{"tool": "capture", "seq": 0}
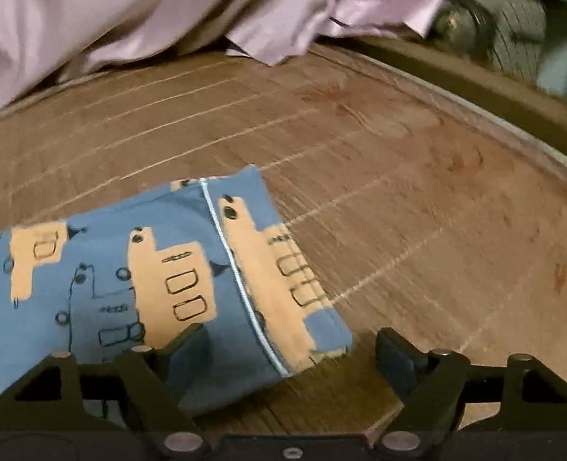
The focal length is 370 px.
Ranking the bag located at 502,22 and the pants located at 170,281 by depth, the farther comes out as the bag.
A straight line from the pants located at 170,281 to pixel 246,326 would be 1.9 inches long.
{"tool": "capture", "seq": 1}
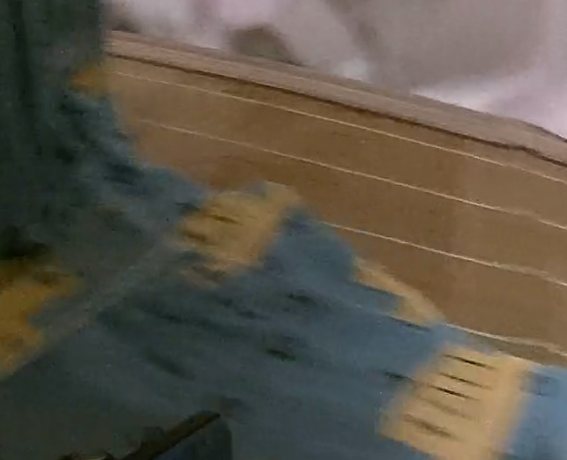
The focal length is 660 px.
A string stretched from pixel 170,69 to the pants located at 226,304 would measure 11.7 inches.
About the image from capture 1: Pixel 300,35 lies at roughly 19.8 inches from the camera.
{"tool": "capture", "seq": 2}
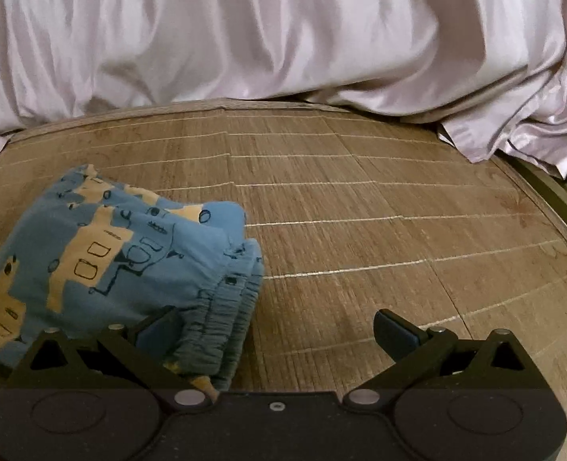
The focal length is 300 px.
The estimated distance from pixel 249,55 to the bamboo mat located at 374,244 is 14.7 inches.
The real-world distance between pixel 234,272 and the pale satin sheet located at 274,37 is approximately 15.8 inches.
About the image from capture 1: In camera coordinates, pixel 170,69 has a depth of 20.3 inches.
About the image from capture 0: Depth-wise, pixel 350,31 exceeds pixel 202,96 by 3.8 inches.
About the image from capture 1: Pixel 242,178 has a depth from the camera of 15.4 inches.
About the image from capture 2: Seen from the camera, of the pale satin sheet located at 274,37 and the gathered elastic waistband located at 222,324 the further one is the pale satin sheet.
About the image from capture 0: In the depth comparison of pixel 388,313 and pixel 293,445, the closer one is pixel 293,445.
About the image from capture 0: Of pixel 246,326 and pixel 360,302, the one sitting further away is pixel 360,302.
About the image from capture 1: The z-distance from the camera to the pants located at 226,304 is 10.9 inches.
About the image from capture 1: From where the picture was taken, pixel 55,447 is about 8.2 inches away.
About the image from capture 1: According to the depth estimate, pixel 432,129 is 19.0 inches from the camera.
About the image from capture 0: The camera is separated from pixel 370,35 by 17.6 inches.
